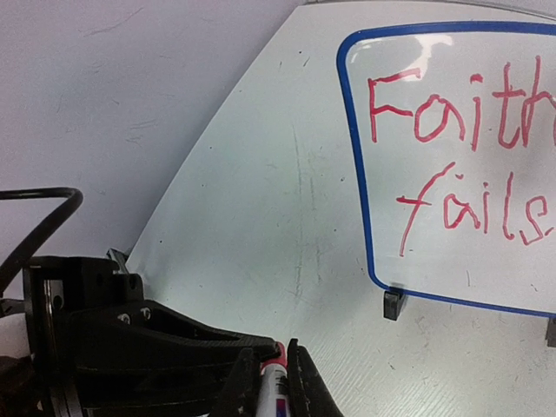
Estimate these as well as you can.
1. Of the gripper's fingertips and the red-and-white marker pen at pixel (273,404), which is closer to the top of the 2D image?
the gripper's fingertips
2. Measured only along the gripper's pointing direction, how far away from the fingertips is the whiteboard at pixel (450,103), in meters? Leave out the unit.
0.084
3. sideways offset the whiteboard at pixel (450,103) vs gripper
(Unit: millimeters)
94 to the right
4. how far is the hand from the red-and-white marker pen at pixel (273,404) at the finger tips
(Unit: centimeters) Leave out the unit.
2.6
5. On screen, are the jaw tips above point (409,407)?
yes
